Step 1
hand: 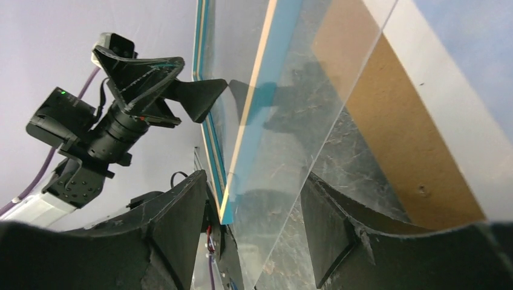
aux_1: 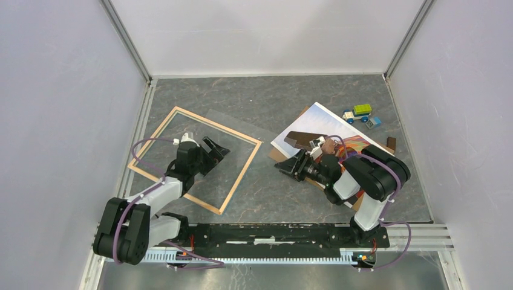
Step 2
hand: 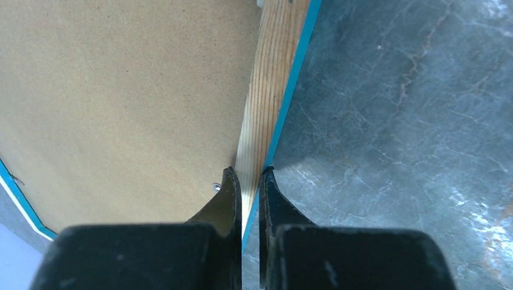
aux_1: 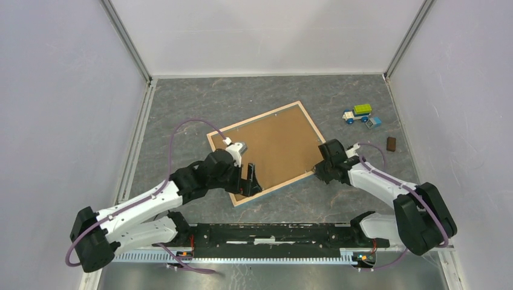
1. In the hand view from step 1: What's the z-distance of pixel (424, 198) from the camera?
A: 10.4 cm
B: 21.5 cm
A
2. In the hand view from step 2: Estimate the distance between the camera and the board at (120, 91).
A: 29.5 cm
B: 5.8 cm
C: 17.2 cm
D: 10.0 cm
C
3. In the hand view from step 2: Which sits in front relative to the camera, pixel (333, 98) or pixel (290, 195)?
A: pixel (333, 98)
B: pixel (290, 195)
A
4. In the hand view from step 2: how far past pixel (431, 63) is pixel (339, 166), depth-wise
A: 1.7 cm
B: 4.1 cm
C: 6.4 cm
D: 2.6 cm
B
